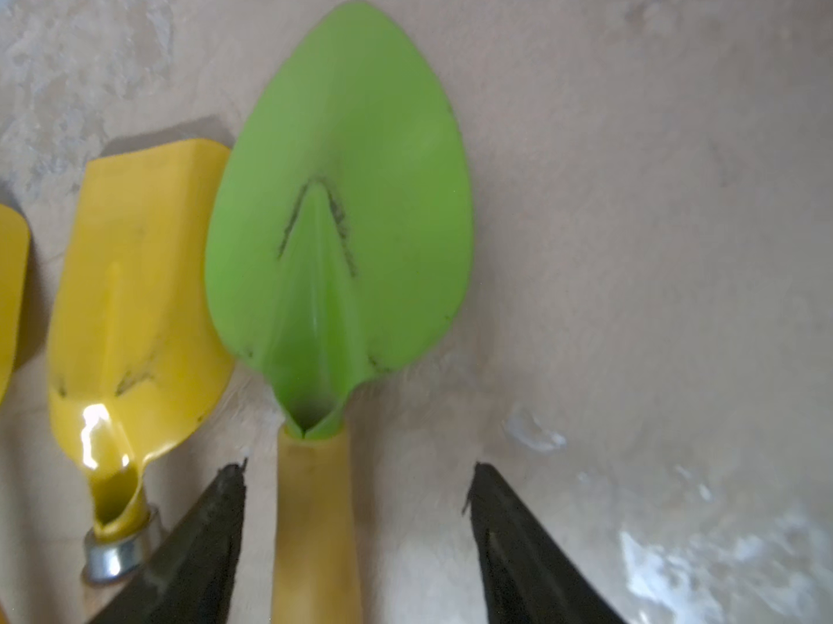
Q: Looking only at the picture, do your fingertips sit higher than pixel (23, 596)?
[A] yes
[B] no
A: A
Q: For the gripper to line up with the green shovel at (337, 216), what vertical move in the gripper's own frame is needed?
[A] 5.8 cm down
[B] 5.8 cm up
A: B
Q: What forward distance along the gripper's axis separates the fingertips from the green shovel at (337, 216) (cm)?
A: 2.4 cm
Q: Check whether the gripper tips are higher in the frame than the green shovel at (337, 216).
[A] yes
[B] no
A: B
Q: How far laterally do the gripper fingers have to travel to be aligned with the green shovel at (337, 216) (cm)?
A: 0.6 cm left
